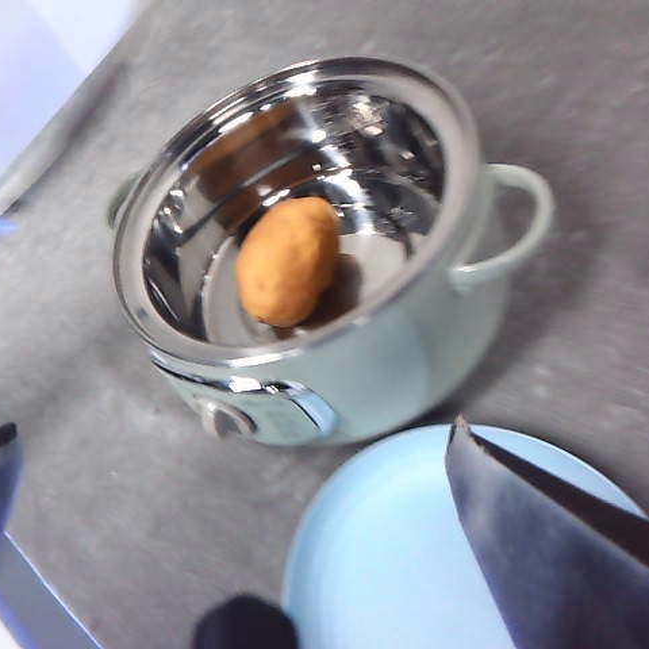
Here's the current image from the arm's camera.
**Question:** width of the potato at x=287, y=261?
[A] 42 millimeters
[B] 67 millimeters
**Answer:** [B] 67 millimeters

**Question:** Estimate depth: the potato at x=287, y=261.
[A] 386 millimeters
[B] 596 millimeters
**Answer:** [A] 386 millimeters

